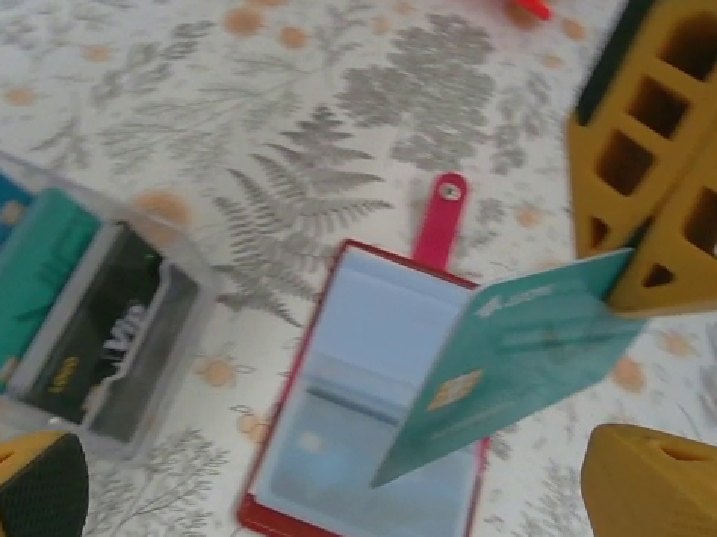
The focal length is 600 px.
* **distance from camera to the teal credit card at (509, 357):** 11.8 cm.
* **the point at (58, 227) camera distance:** 26.6 cm.
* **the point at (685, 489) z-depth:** 7.3 cm.
